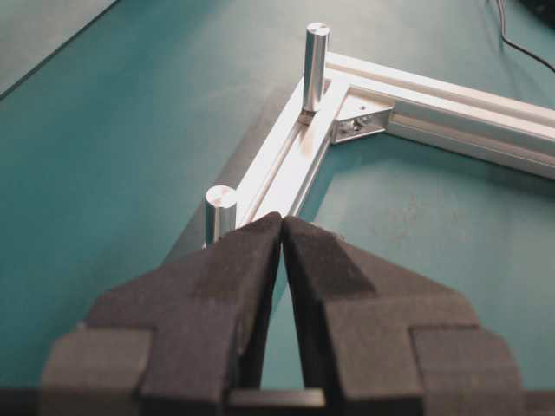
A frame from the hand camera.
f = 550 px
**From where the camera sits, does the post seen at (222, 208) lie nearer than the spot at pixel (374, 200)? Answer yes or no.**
Yes

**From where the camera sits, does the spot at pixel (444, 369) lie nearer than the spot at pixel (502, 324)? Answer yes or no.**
Yes

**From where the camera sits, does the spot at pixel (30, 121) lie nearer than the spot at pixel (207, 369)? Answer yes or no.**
No

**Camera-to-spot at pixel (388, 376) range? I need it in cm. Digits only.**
6.6

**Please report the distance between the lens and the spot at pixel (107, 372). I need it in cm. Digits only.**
6.6

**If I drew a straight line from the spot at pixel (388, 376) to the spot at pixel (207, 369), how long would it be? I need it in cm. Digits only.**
2.2

